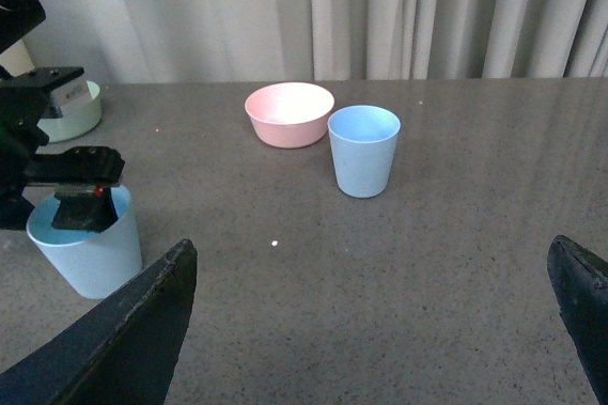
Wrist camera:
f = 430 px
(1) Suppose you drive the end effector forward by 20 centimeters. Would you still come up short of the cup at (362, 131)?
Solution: yes
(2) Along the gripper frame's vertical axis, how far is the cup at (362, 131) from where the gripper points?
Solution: 15.8 centimeters down
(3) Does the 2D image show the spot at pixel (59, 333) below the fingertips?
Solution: yes
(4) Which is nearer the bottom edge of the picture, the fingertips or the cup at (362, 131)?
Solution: the fingertips
